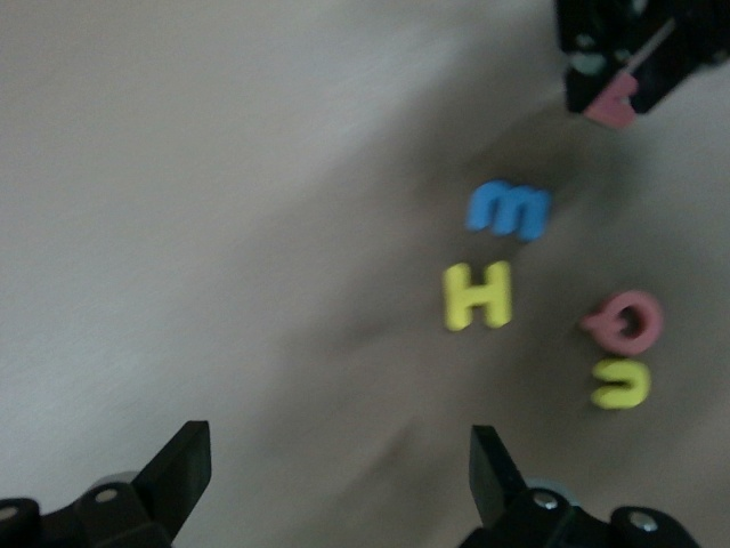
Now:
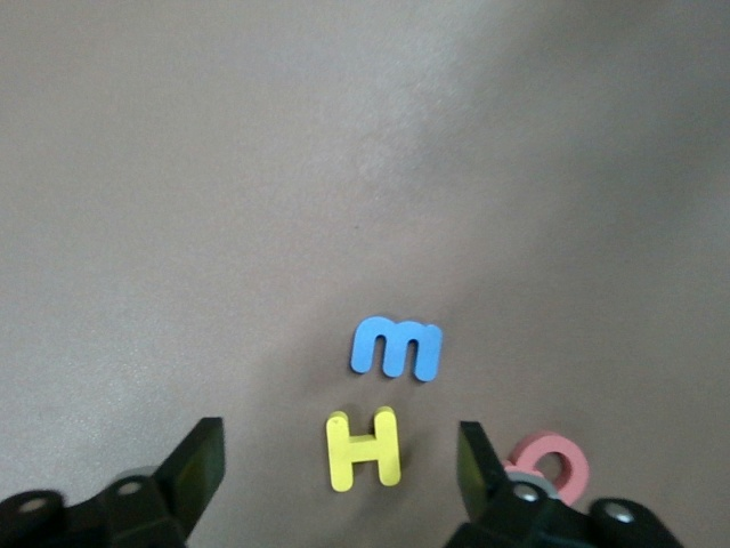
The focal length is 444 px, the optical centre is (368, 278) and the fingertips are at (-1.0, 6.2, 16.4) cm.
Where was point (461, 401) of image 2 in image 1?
[559, 257]
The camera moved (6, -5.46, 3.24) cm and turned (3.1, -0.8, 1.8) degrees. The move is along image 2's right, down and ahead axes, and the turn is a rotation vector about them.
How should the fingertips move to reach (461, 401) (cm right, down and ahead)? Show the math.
Same point in image 1: (559, 257)
Lens distortion: small
Corrected for the turn = (559, 257) rotated by (-3.1, 0.8, -1.8) degrees = (566, 275)
Shift in y = 275 - 401 = -126 px
Pixels from centre = 275 - 278 = -3 px
Depth = (focal length · move down - pixels from centre · move ahead) / shift = (444 · (-5.46) - (-3) · 3.24) / (-126) = (-2424.24 - (-9.72)) / (-126) = -2414.52 / (-126) = 19.2 cm
Right of the camera = (x - centre x) · depth / focal length = (461 - 368) · 19.2 / 444 = 4.0 cm
Down from the camera = (y - centre y) · depth / focal length = (401 - 278) · 19.2 / 444 = 5.3 cm
From the fingertips = (right, down, depth) - fingertips = (4.0, 5.3, 19.2) - (-1.0, 6.2, 16.4) = (5.0, -0.9, 2.8) cm
Between the fingers? no
